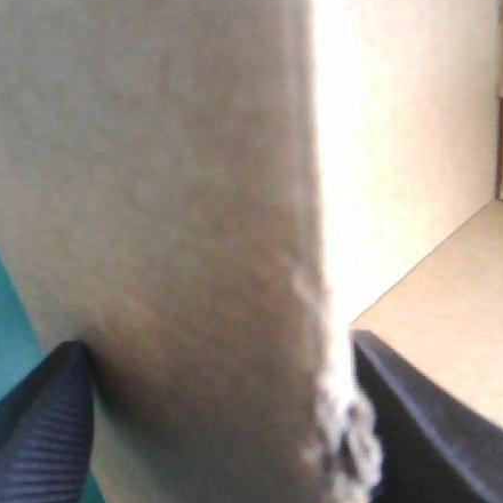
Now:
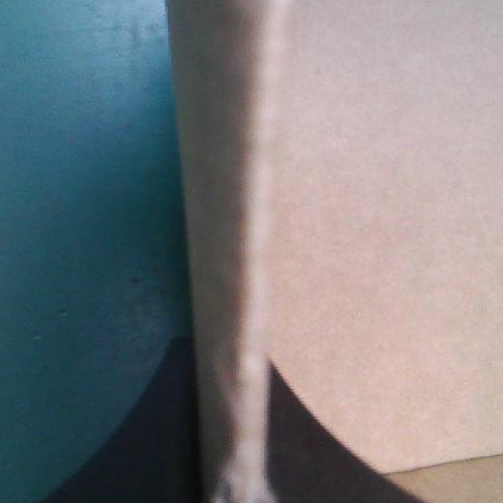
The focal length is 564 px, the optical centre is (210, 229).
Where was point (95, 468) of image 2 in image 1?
on the gripper
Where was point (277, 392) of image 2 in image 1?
on the gripper
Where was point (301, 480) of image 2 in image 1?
on the gripper
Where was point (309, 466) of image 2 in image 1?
on the gripper
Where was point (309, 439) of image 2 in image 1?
on the gripper
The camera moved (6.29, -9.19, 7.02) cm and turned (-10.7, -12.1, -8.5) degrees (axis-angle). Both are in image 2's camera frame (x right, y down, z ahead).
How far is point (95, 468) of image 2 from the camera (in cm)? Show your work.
Same point in image 1: it moves with the camera, so can't triangulate
Depth ≈ 7.3 cm
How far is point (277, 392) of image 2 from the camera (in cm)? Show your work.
Same point in image 1: it moves with the camera, so can't triangulate
Depth ≈ 9.1 cm
